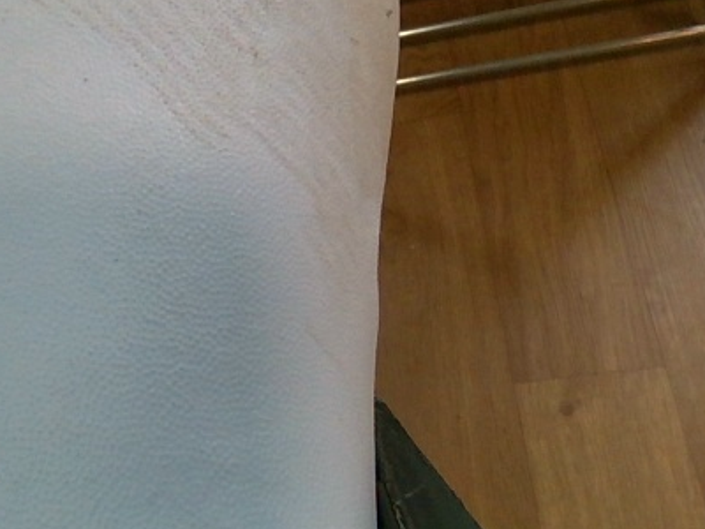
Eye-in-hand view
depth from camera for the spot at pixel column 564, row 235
approx. 58.4cm

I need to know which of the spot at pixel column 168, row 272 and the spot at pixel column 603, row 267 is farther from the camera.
the spot at pixel column 603, row 267

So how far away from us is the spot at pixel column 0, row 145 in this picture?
approx. 6.3cm

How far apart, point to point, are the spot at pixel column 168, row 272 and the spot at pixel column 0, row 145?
approx. 2.0cm

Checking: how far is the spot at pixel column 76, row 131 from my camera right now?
approx. 6.5cm

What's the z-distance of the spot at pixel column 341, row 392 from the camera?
approx. 7.2cm

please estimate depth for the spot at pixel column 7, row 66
approx. 6.5cm

